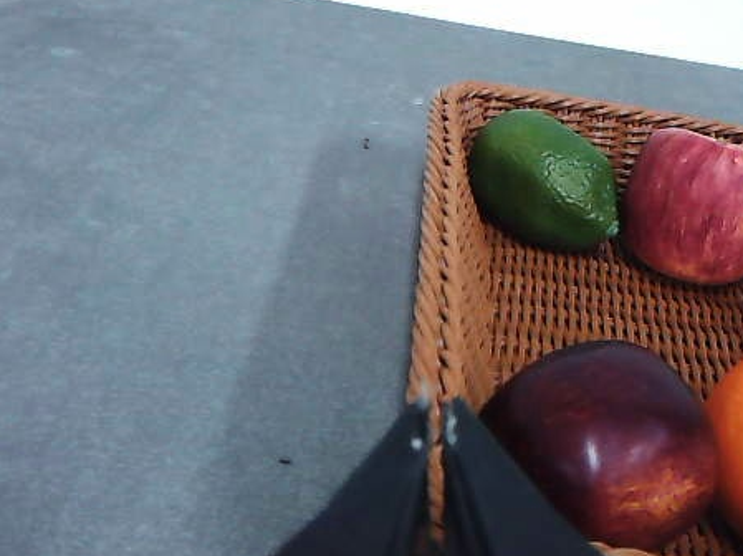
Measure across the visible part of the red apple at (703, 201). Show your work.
True size: about 6.4 cm
Opposite edges: (686, 281), (716, 141)
Apparent size = sqrt((716 - 686)^2 + (281 - 141)^2) = 143 px
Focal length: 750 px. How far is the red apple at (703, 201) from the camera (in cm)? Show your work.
Depth = focal length * true size / apparent size = 750 * 6.4 / 143 = 33.6 cm
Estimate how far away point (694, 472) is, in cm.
20.2
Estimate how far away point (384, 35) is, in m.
0.65
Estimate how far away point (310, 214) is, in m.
0.39
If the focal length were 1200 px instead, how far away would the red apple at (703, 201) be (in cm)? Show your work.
Depth = focal length * true size / apparent size = 1200 * 6.4 / 143 = 53.7 cm
